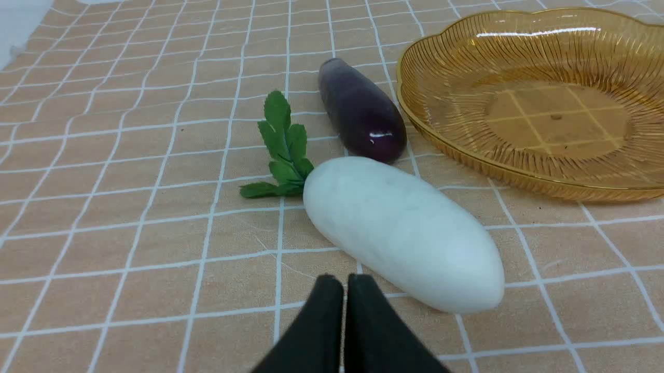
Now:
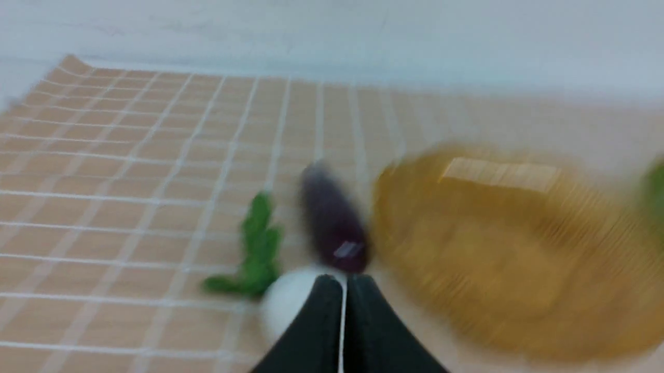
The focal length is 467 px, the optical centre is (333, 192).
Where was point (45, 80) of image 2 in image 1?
[43, 27]
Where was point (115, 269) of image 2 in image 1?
[152, 192]
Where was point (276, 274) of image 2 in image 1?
[306, 172]
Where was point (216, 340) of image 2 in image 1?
[263, 242]
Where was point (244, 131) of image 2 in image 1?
[252, 42]
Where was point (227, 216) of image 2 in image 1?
[251, 127]
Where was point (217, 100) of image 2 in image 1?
[218, 16]
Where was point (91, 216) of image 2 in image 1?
[117, 148]
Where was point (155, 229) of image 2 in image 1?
[182, 150]
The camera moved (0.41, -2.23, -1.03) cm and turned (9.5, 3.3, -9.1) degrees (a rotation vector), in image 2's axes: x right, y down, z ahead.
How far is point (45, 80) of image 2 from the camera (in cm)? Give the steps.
Match in image 1: (43, 27)
Lens distortion: small
With the camera's turn undone = (43, 27) rotated by (-9.5, -3.3, 9.1) degrees = (44, 61)
Parallax in y = 61 - 80 = -19 px
Pixels from centre = 61 - 192 = -131 px
Depth = (focal length * move down - pixels from centre * move ahead) / parallax = (467 * (-2.23) - (-131) * (-1.03)) / (-19) = (-1041.41 - 134.93) / (-19) = -1176.34 / (-19) = 61.9 cm
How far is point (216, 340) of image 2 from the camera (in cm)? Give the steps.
Match in image 1: (263, 242)
Lens distortion: small
With the camera's turn undone = (263, 242) rotated by (-9.5, -3.3, 9.1) degrees = (219, 309)
Parallax in y = 309 - 340 = -31 px
Pixels from centre = 309 - 192 = 117 px
Depth = (focal length * move down - pixels from centre * move ahead) / parallax = (467 * (-2.23) - 117 * (-1.03)) / (-31) = (-1041.41 - (-120.51)) / (-31) = -920.9 / (-31) = 29.7 cm
